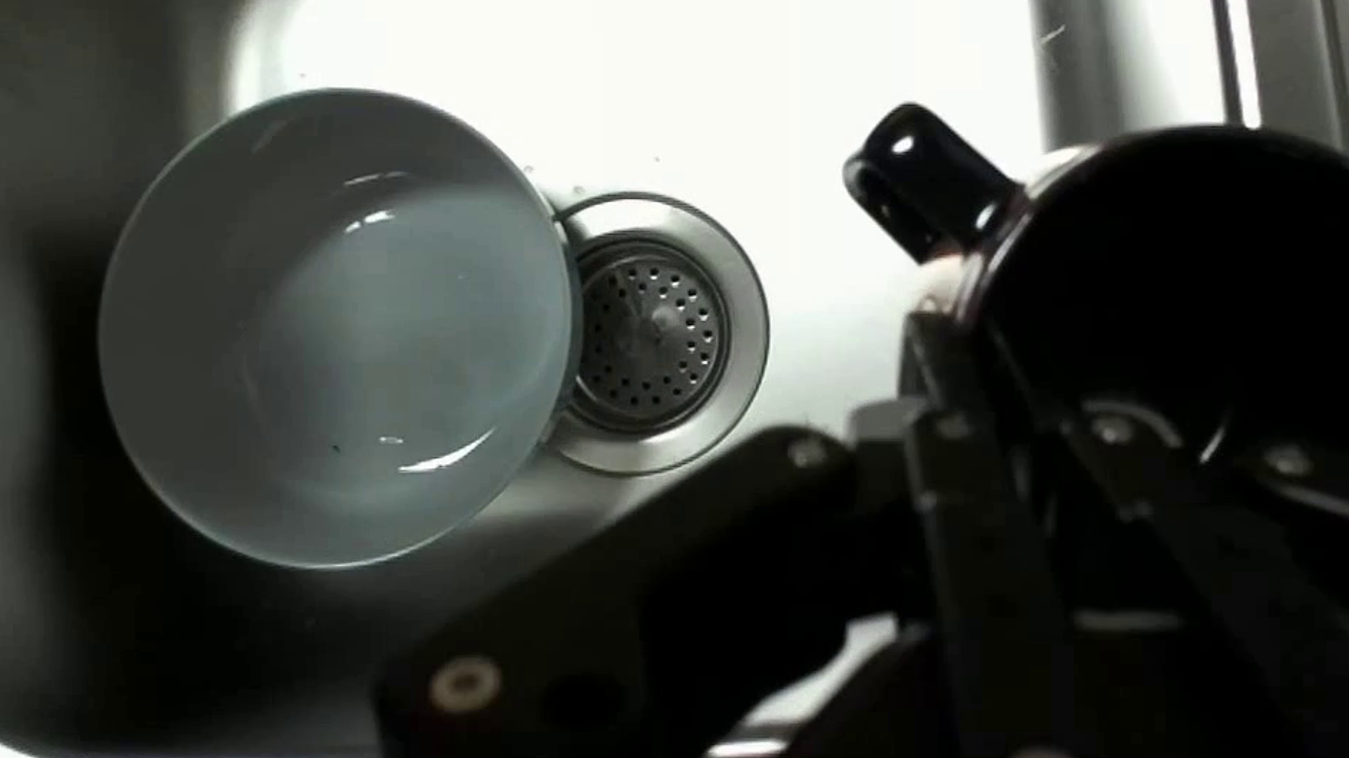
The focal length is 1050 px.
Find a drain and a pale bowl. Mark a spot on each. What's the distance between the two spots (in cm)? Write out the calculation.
Drain: pixel (649, 333), depth ≈ 44.5 cm
Pale bowl: pixel (340, 343), depth ≈ 45.3 cm
Gap across the image ≈ 13.4 cm
Depth gap = 45.3 − 44.5 = 0.8 cm
Straight-line distance = √(gap across the image² + depth gap²) = √(13.4² + 0.8²) = 13.4 cm
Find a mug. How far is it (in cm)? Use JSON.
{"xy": [1246, 301], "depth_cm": 19.4}
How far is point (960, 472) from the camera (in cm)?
11.8
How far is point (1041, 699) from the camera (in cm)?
7.6
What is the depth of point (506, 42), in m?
0.459
